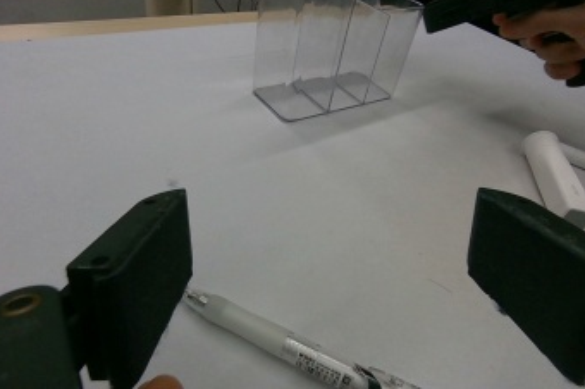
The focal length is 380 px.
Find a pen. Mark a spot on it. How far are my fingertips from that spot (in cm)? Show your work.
Where the fingertips would meet: pixel (332, 207), depth ≈ 11.4 cm
Pen: pixel (339, 374), depth ≈ 15.3 cm
Ahead = object depth - fingertip depth = 15.3 - 11.4 = 3.9 cm
Right of the fingertips ≈ 0.7 cm
Down from the fingertips ≈ 7.1 cm
Distance = √(ahead² + right² + down²) = √(3.9² + 0.7² + 7.1²) = 8.1 cm
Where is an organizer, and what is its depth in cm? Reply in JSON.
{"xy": [338, 23], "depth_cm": 26.3}
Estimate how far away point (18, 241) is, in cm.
18.3
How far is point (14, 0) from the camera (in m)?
1.339
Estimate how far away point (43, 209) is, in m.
0.200
